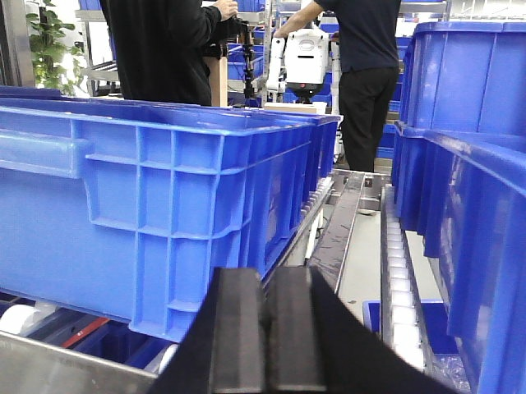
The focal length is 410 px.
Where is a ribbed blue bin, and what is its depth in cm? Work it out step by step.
Location: (464, 81)
Opposite edges: (462, 131), (465, 22)
Size in the image = √((465 - 462)² + (131 - 22)²) = 109 px
True size ≈ 15.8 cm
Depth = focal length × true size / size in the image = 410 × 15.8 / 109 = 59.4 cm
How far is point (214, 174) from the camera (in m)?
0.279
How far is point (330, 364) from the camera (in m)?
0.074
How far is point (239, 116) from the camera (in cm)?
68.4
